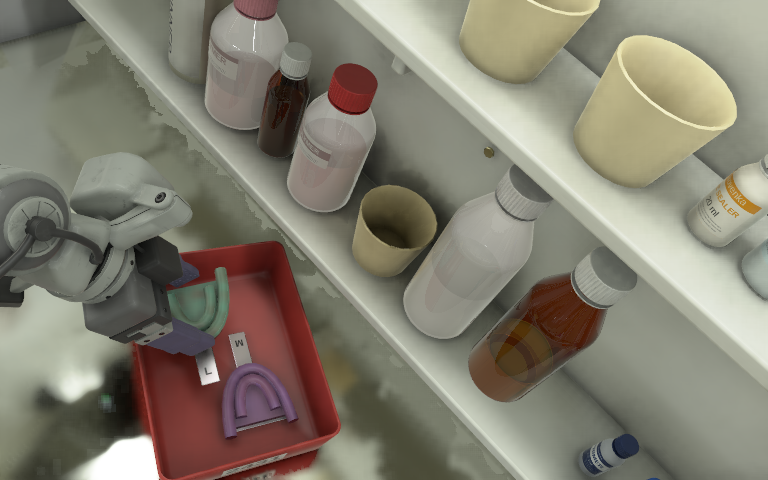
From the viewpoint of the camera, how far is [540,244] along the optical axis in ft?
1.743

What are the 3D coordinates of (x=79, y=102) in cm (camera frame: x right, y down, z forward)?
(-39.6, -17.9, 79.6)

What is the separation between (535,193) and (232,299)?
404 mm

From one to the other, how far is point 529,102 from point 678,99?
0.287ft

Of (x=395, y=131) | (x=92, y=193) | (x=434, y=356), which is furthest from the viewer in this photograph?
(x=395, y=131)

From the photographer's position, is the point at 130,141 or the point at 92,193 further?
the point at 130,141

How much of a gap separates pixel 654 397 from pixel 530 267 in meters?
0.151

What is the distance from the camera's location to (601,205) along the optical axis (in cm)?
34.5

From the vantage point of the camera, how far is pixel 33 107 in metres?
0.770

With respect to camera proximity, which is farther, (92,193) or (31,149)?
(31,149)

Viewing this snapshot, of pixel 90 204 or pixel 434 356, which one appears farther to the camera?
pixel 434 356

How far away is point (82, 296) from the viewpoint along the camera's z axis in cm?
46.3

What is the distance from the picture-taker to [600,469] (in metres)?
0.510

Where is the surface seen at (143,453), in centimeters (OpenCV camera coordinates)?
(-23.0, 20.4, 58.5)

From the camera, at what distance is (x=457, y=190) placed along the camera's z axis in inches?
22.41

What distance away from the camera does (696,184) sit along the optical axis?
1.262ft

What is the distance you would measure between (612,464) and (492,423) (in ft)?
0.329

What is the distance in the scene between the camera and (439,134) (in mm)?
551

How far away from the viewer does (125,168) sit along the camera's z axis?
0.468m

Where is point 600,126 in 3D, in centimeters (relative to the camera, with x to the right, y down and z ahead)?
(12.2, -6.4, 34.4)

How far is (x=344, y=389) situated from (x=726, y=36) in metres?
0.497

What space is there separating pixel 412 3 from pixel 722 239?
240 millimetres

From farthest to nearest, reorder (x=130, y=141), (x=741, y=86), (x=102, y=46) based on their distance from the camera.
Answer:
1. (x=102, y=46)
2. (x=130, y=141)
3. (x=741, y=86)
